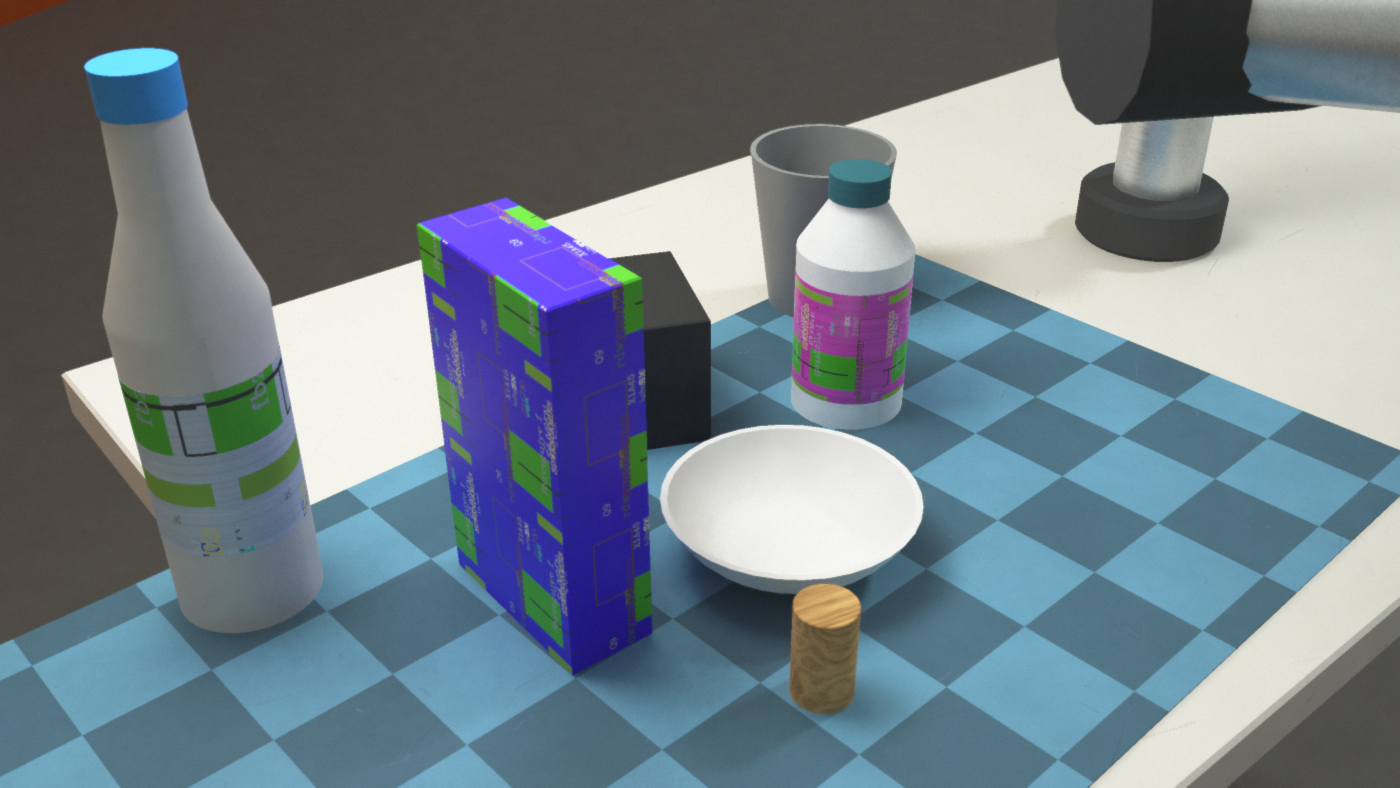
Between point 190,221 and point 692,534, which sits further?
point 692,534

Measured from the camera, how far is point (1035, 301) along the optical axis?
0.804 meters

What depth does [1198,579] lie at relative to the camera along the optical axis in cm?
58.1

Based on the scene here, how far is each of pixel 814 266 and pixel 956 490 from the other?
0.416 ft

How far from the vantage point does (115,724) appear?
1.672ft

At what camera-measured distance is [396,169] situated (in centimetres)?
309.3

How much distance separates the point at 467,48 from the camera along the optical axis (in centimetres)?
387.7

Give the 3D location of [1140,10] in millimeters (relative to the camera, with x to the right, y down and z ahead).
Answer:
(137, -119, 416)

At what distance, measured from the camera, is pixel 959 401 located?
27.78 inches

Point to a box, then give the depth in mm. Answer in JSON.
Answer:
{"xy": [543, 425], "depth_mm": 475}

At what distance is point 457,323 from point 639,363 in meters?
0.075

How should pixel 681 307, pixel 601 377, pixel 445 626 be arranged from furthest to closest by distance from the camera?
1. pixel 681 307
2. pixel 445 626
3. pixel 601 377

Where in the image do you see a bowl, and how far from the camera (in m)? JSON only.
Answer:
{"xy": [791, 506], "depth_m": 0.620}

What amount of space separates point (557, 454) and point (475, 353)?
0.056m

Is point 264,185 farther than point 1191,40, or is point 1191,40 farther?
point 264,185

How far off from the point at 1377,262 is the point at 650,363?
1.648 ft

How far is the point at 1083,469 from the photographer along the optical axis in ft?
2.139

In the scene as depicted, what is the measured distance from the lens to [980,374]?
729mm

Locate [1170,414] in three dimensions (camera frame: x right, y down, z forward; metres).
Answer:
(0.244, 0.011, 0.694)
